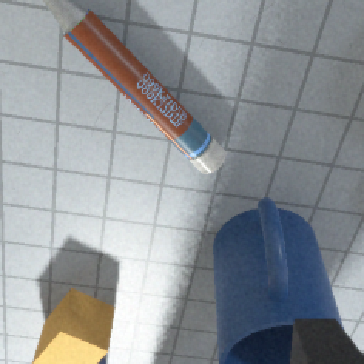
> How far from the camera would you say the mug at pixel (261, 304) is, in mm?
267 millimetres
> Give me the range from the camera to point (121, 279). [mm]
368 millimetres
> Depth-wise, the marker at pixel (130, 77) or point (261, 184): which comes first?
the marker at pixel (130, 77)
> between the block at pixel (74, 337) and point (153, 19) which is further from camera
the block at pixel (74, 337)
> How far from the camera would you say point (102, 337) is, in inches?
14.2 inches
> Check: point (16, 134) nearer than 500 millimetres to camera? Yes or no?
yes
